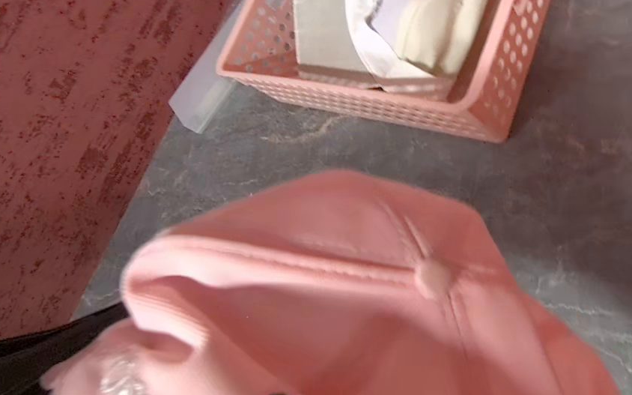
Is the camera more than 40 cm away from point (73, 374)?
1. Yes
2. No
2
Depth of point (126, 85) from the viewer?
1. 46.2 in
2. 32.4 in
2
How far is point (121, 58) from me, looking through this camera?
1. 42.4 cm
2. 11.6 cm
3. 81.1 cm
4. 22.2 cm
3
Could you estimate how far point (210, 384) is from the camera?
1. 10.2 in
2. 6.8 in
2
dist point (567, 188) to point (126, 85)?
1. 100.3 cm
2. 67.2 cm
2
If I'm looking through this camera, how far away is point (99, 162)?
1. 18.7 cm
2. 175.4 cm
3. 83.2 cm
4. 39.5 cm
3
